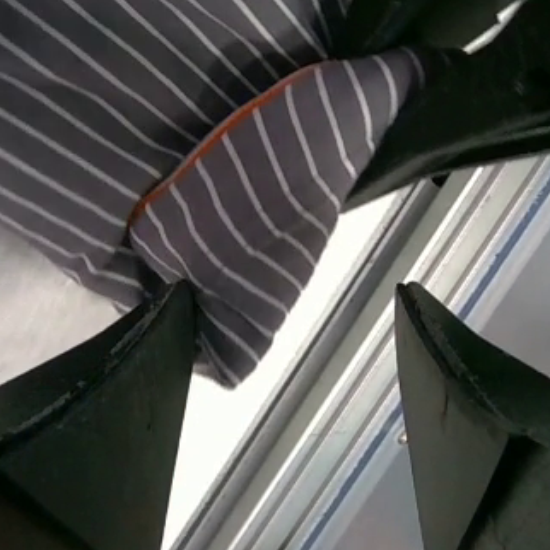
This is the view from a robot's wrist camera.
The remaining forward travel before the fingers are even with the striped cloth located at (70, 2) is 3.5 centimetres.
Relative to the gripper, the striped cloth located at (70, 2) is on the left.
